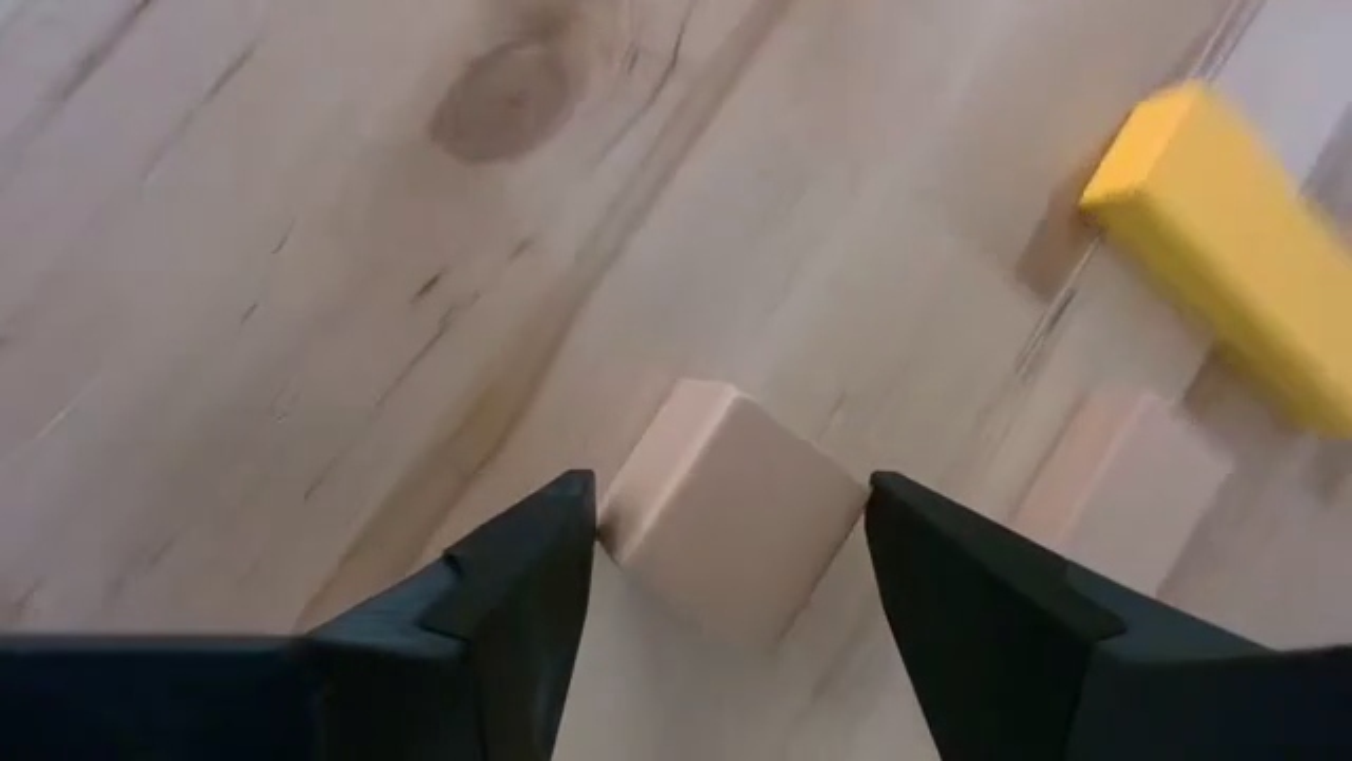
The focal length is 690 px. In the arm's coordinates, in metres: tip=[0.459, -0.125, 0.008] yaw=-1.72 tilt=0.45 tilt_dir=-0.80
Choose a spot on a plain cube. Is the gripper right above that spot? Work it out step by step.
Plain cube: at (736, 508)
Where the gripper would land: (743, 506)
Gap right in the image ~ -0.004 m
Gap up in the image ~ 0.000 m
Image right, in the arm's axes = (cos(yaw), sin(yaw)) = (cos(-1.72), sin(-1.72)) = (-0.149, -0.989)
Image up, in the arm's axes = (-sin(yaw), cos(yaw)) = (0.989, -0.149)
Move = gap right * image right + gap up * image up = -0.004 * (-0.149, -0.989) + 0.000 * (0.989, -0.149) = (0.001, 0.004) m
New position = tip + move = (0.459, -0.125) + (0.001, 0.004) = (0.460, -0.121) m
Distance to move = sqrt(0.001**2 + 0.004**2) = 0.004 m
Lined up (within 0.02 m)? 0.004 < 0.02, so yes
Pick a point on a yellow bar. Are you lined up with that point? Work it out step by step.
Yellow bar: at (1238, 252)
Where the gripper would land: (743, 506)
Gap right in the image ~ 0.113 m
Gap up in the image ~ 0.047 m
Image right, in the arm's axes = (cos(yaw), sin(yaw)) = (cos(-1.72), sin(-1.72)) = (-0.149, -0.989)
Image up, in the arm's axes = (-sin(yaw), cos(yaw)) = (0.989, -0.149)
Move = gap right * image right + gap up * image up = 0.113 * (-0.149, -0.989) + 0.047 * (0.989, -0.149) = (0.030, -0.119) m
New position = tip + move = (0.459, -0.125) + (0.030, -0.119) = (0.489, -0.244) m
Distance to move = sqrt(0.030**2 + (-0.119)**2) = 0.123 m
Lined up (within 0.02 m)? 0.123 >= 0.02, so no
